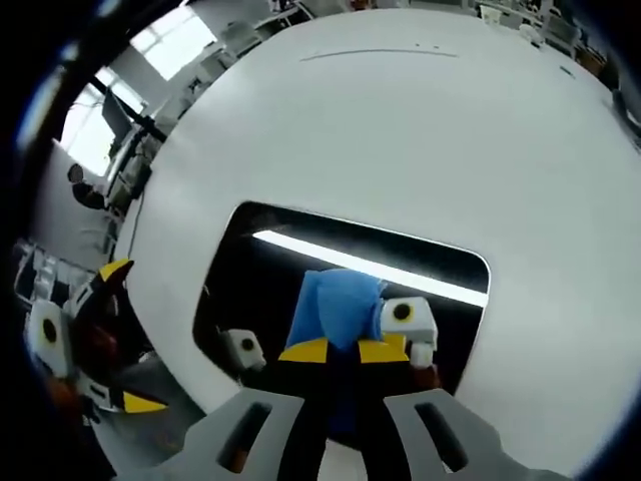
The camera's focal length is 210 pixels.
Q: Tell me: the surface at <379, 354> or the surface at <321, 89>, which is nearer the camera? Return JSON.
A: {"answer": "surface at <379, 354>"}
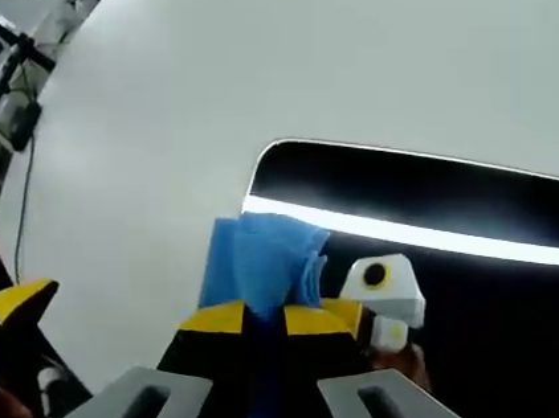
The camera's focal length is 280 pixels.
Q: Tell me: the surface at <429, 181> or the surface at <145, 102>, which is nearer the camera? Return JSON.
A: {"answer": "surface at <429, 181>"}
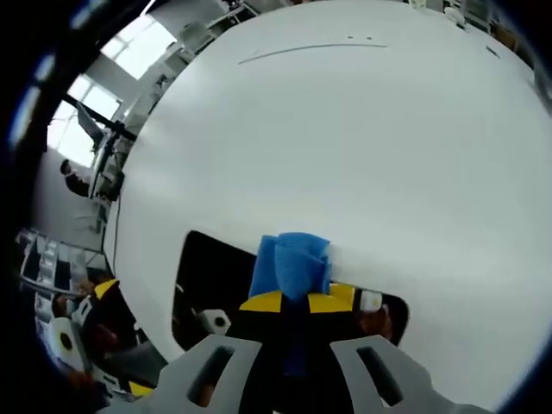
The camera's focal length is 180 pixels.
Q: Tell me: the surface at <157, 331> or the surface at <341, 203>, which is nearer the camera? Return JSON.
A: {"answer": "surface at <341, 203>"}
